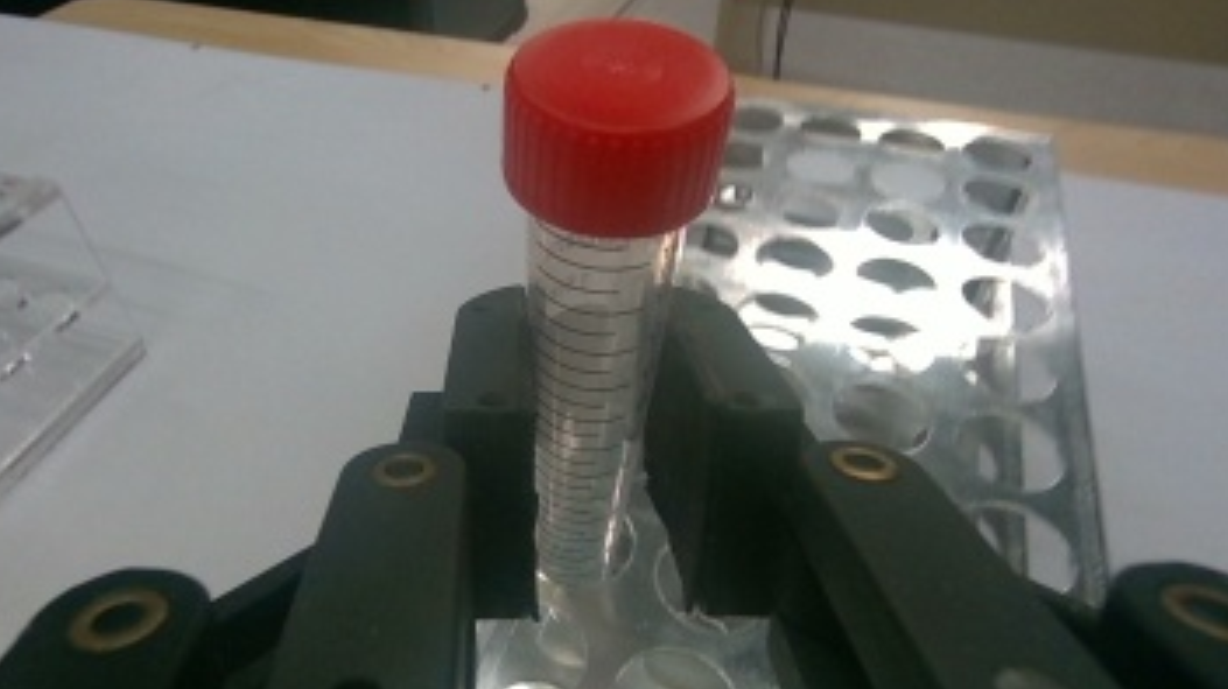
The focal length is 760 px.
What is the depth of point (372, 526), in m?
0.064
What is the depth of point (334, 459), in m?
0.241
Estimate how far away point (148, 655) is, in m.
0.054
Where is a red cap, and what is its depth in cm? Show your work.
Location: (620, 96)
Opposite edges: (505, 129), (725, 129)
Size in pixels = 725 - 505 = 220 px
Real size: about 1.8 cm
Distance from the camera = focal length * real size / size in pixels = 760 * 1.8 / 220 = 6.2 cm
